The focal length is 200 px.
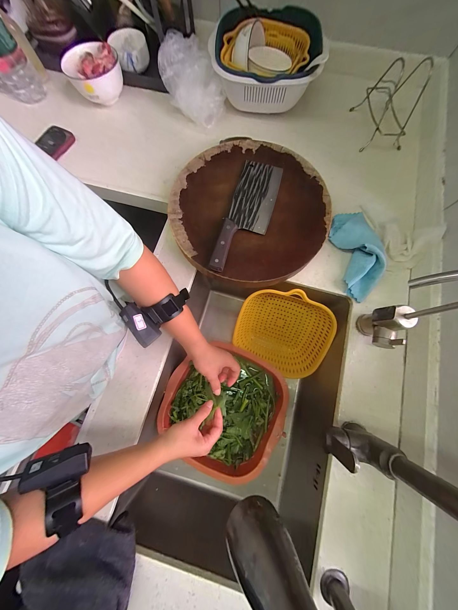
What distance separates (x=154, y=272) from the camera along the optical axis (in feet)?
1.03

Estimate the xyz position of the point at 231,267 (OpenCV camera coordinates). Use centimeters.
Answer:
(0.4, -7.8, 41.7)

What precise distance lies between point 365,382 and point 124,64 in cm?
104.2

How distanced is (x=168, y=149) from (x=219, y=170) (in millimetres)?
189

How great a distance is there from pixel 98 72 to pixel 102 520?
988mm

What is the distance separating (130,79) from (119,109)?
0.307ft

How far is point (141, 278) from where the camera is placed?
30.9 centimetres

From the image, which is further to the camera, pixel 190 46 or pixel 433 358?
pixel 190 46

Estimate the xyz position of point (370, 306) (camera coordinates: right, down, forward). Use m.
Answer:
(0.310, 0.004, 0.438)

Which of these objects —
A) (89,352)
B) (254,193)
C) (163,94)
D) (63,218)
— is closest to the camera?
(63,218)

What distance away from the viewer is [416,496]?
12.61 inches

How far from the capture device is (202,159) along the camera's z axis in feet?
1.62

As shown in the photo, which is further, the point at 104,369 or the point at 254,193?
the point at 254,193

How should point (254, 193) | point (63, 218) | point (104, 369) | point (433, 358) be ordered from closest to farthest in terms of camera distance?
point (63, 218)
point (104, 369)
point (433, 358)
point (254, 193)

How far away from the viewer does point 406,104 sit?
1.783ft

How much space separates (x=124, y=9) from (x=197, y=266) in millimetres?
777

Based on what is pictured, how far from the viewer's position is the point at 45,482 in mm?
247

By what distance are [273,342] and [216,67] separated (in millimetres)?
716

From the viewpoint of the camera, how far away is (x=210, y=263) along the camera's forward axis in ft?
1.31

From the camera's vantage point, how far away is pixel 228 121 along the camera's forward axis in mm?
564

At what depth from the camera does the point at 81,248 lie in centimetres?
23.2

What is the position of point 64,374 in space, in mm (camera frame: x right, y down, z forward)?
(-181, 77, 220)

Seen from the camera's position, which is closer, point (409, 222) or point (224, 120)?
point (409, 222)
